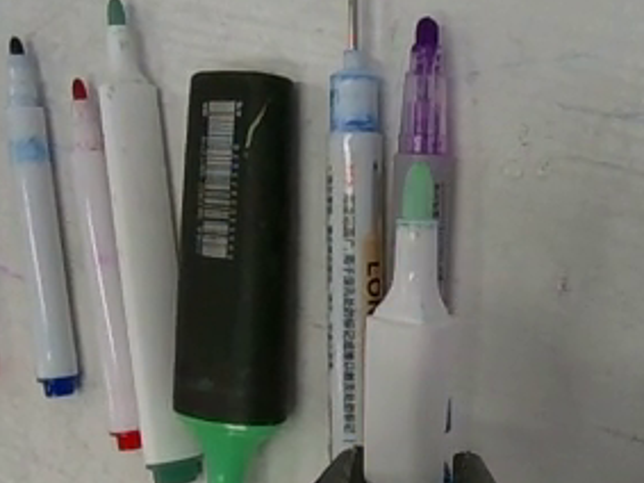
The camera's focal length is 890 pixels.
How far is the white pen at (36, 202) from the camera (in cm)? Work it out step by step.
Actual size ≈ 8.7 cm
Opposite edges: (17, 37), (60, 394)
Size in the image = sqrt((60 - 17)^2 + (394 - 37)^2) = 360 px
Depth = focal length * actual size / size in the image = 890 * 8.7 / 360 = 21.5 cm
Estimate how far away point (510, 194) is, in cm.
17.3
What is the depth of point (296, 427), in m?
0.202
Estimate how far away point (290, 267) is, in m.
0.196
